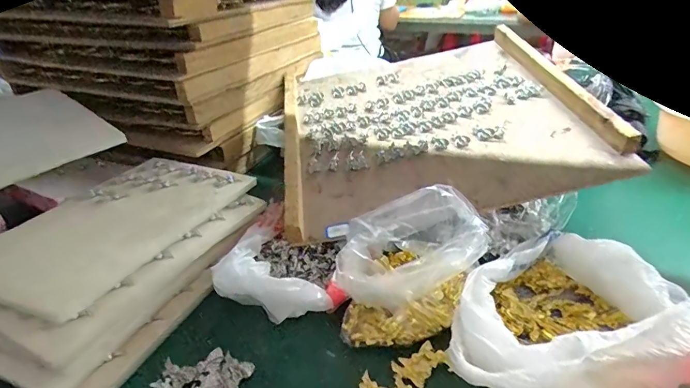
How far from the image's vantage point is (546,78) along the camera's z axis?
574mm

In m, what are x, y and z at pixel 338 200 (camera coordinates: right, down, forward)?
(-0.008, 0.008, 0.490)

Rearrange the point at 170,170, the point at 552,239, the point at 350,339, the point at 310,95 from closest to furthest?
the point at 350,339 → the point at 552,239 → the point at 170,170 → the point at 310,95

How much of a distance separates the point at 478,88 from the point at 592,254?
12.01 inches

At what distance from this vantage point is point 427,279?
0.35 m

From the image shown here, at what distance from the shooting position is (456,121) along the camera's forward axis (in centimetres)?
55.7

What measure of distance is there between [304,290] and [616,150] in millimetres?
381

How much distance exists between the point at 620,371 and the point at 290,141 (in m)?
0.42

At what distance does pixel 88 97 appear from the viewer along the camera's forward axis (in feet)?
1.98

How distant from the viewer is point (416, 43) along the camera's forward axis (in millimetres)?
2117

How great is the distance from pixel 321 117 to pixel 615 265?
1.374 feet

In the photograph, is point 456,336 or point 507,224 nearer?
point 456,336

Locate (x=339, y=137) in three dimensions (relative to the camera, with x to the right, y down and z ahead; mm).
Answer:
(-8, -79, 572)

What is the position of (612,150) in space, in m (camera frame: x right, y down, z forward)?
(0.306, -0.050, 0.463)

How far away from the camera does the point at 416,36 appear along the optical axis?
2073mm

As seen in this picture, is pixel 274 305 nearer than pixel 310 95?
Yes

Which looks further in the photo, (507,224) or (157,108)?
(157,108)

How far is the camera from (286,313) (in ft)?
1.23

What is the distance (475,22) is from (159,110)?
172.3cm

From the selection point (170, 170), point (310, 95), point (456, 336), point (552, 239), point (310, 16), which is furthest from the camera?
point (310, 16)

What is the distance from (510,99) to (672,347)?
14.65 inches

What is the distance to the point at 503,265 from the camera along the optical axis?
0.39 m

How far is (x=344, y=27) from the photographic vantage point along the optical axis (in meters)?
1.61
